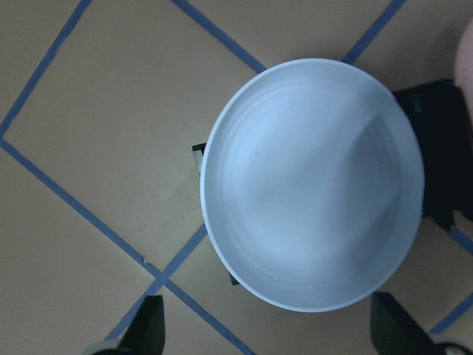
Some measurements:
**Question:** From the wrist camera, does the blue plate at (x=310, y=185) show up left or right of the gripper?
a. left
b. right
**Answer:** b

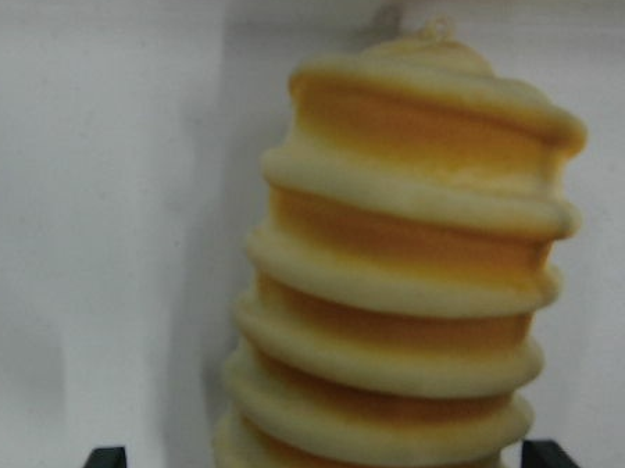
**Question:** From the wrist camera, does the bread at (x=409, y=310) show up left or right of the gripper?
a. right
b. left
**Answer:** a

